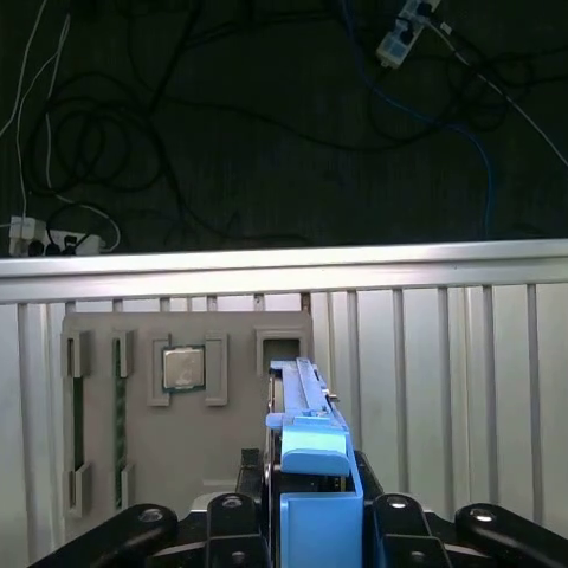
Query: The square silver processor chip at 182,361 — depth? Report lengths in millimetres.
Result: Estimated at 372mm.
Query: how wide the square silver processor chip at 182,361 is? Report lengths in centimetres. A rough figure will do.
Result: About 3cm, judging by the image.
